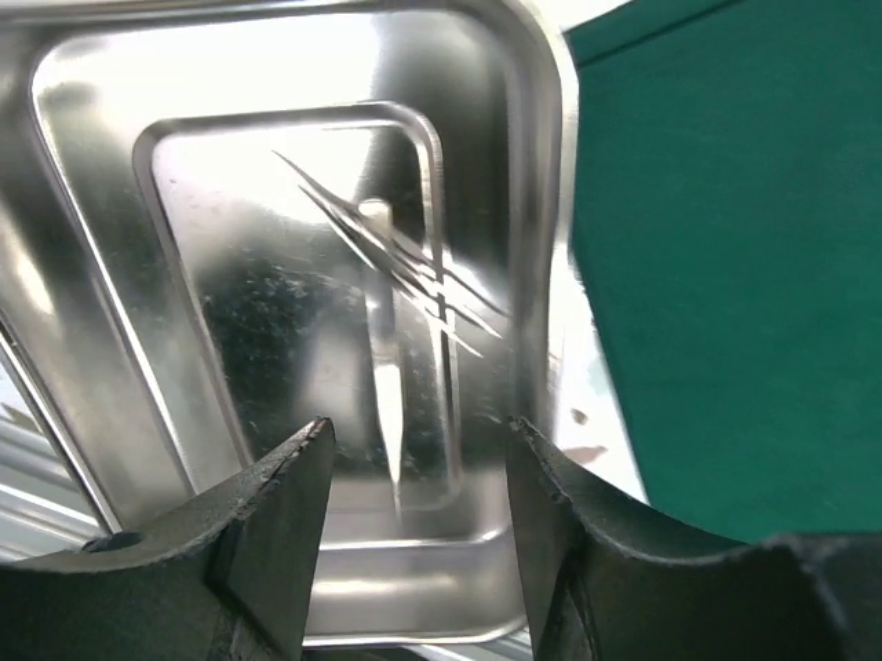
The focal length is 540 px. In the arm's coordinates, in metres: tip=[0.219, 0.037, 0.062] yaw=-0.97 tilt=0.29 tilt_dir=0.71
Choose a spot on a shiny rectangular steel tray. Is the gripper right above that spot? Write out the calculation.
Shiny rectangular steel tray: at (83, 205)
Spot straight below the gripper: (430, 323)
Gap right in the picture ~ -0.112 m
Gap up in the picture ~ 0.042 m
Picture right, in the arm's axes = (cos(yaw), sin(yaw)) = (cos(-0.97), sin(-0.97)) = (0.565, -0.825)
Picture up, in the arm's axes = (-sin(yaw), cos(yaw)) = (0.825, 0.565)
Move = gap right * picture right + gap up * picture up = -0.112 * (0.565, -0.825) + 0.042 * (0.825, 0.565) = (-0.029, 0.116) m
Target = tip + move = (0.219, 0.037) + (-0.029, 0.116) = (0.190, 0.153) m
Length of the move = sqrt((-0.029)**2 + 0.116**2) = 0.120 m
Lined up (within 0.02 m)? 0.120 >= 0.02, so no
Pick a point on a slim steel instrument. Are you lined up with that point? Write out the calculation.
Slim steel instrument: at (385, 372)
Spot straight below the gripper: (430, 323)
Gap right in the picture ~ -0.017 m
Gap up in the picture ~ -0.022 m
Picture right, in the arm's axes = (cos(yaw), sin(yaw)) = (cos(-0.97), sin(-0.97)) = (0.565, -0.825)
Picture up, in the arm's axes = (-sin(yaw), cos(yaw)) = (0.825, 0.565)
Move = gap right * picture right + gap up * picture up = -0.017 * (0.565, -0.825) + (-0.022) * (0.825, 0.565) = (-0.028, 0.002) m
Target = tip + move = (0.219, 0.037) + (-0.028, 0.002) = (0.191, 0.039) m
Length of the move = sqrt((-0.028)**2 + 0.002**2) = 0.028 m
Lined up (within 0.02 m)? 0.028 >= 0.02, so no
